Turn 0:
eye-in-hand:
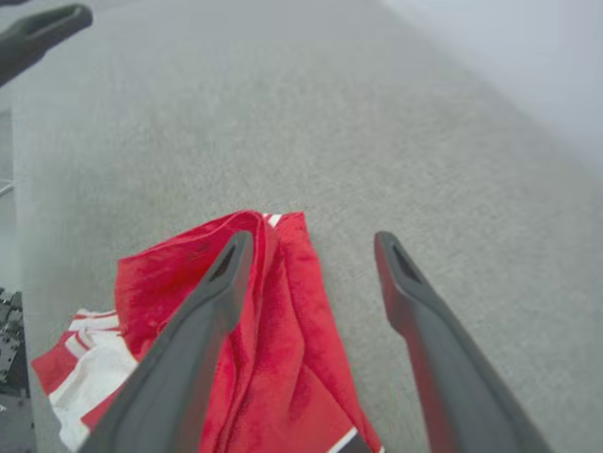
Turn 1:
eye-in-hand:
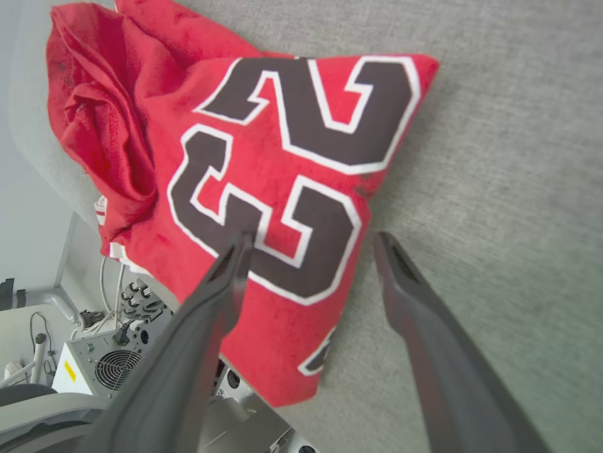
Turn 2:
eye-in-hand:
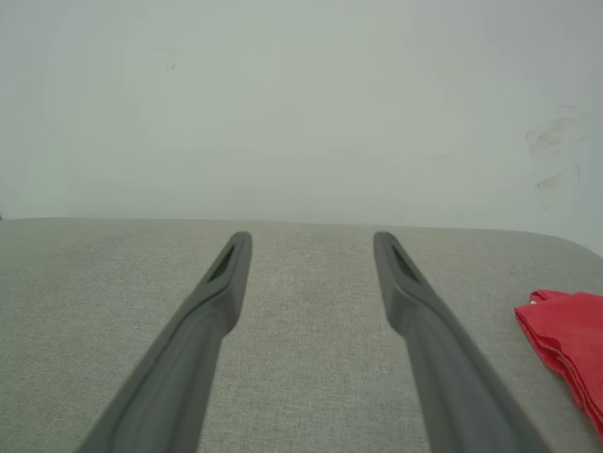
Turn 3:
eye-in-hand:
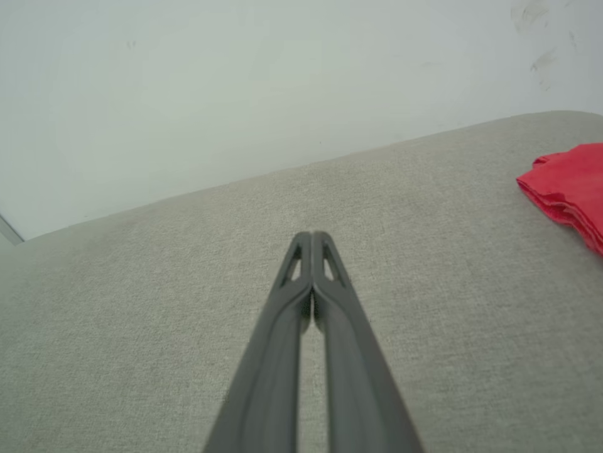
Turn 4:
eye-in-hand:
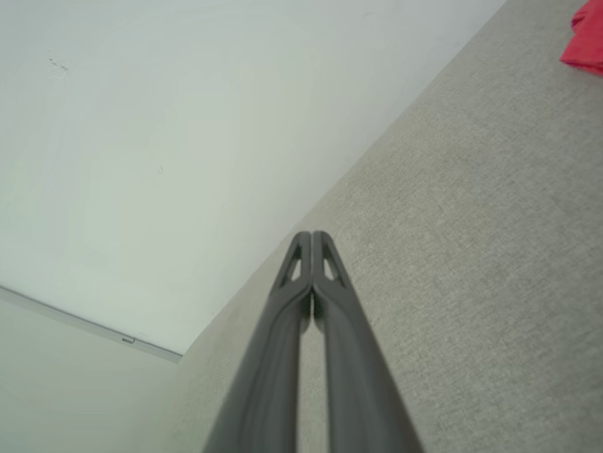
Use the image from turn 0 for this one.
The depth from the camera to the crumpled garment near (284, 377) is 178 mm.
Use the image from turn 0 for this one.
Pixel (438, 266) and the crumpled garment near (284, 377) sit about 134 mm from each other.
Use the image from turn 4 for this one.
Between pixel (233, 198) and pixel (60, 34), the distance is 433 mm.
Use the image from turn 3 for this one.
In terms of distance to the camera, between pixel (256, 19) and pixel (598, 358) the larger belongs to pixel (256, 19).
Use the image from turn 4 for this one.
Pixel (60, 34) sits 534 mm from the camera.
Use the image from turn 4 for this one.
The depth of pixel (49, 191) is 720 mm.
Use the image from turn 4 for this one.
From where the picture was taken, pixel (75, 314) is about 977 mm away.
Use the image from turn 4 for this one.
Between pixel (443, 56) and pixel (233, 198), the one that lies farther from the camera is pixel (233, 198).
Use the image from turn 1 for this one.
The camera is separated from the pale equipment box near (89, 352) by 746 mm.
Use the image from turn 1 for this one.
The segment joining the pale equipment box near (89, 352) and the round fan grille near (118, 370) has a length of 83 mm.
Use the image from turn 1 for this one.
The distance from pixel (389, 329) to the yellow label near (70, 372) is 910 mm.
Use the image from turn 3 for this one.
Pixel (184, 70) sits 617 mm from the camera.
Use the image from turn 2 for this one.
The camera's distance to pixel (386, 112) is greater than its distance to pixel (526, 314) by 316 mm.
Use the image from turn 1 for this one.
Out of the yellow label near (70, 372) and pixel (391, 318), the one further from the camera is the yellow label near (70, 372).
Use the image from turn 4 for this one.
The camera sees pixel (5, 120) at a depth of 604 mm.
